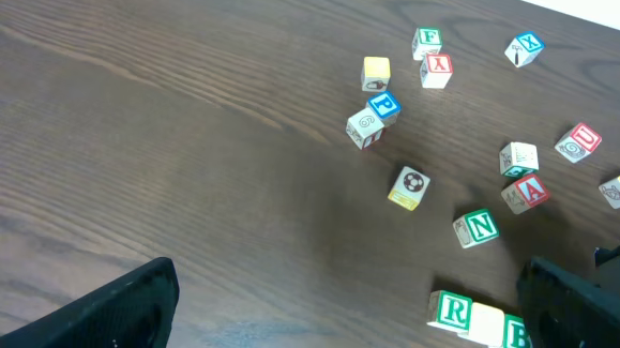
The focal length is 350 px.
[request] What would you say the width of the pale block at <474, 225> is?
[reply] 3.8 cm.
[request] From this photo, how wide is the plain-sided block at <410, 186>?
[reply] 3.0 cm.
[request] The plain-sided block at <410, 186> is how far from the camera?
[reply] 35.4 cm.
